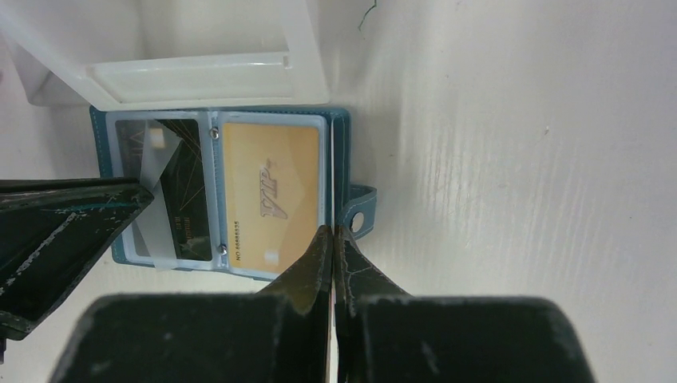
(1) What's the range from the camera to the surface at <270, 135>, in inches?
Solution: Around 7.2 in.
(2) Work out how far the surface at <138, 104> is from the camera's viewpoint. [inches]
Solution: Around 6.6 in.
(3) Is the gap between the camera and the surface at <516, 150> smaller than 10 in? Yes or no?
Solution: Yes.
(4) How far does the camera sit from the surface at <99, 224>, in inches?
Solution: Around 7.2 in.
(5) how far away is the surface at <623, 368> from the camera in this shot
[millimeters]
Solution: Around 193 mm.
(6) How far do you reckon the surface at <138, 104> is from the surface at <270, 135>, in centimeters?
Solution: Around 6.5 cm.
